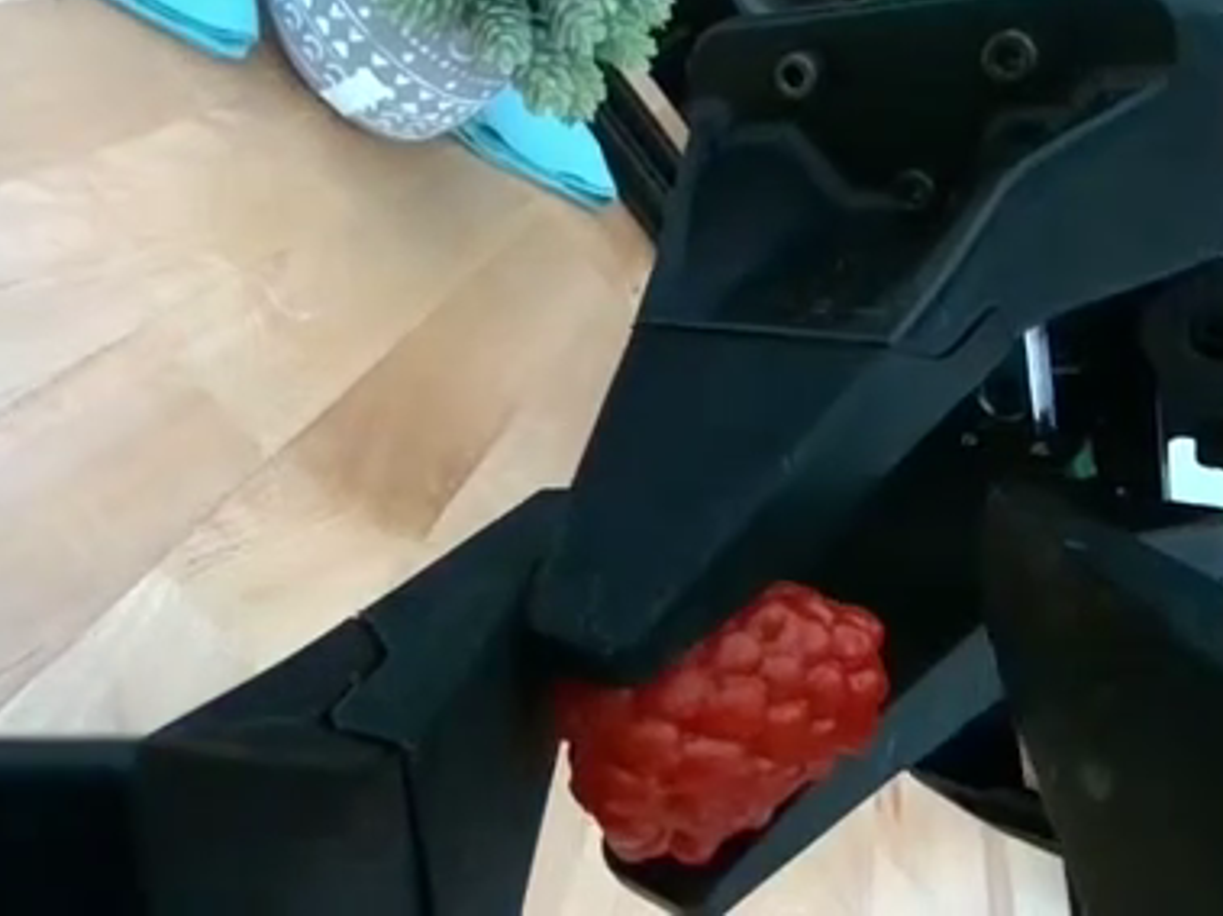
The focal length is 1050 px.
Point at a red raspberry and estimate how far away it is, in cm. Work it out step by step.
Location: (698, 743)
Edges: (580, 799), (880, 656)
Span in pixels = sqrt((880 - 580)^2 + (799 - 656)^2) = 332 px
Actual span ≈ 2.8 cm
Distance = focal length * actual span / span in pixels = 1050 * 2.8 / 332 = 8.9 cm
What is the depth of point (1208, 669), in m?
0.07
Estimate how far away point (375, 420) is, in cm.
32.0
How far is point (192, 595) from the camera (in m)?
0.24
